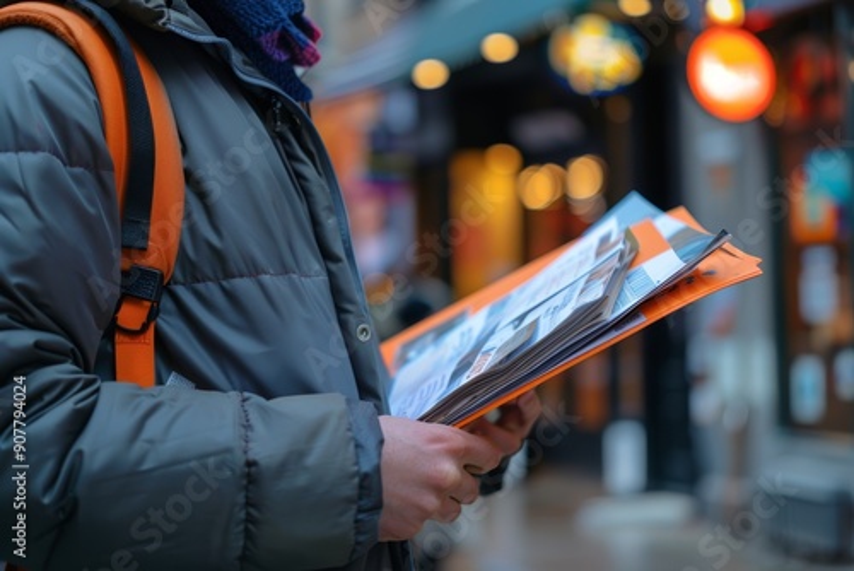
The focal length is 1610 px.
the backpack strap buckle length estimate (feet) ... 0.2
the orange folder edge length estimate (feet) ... 1.1
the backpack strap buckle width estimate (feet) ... 0.1
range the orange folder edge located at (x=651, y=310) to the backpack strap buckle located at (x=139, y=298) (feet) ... 1.4
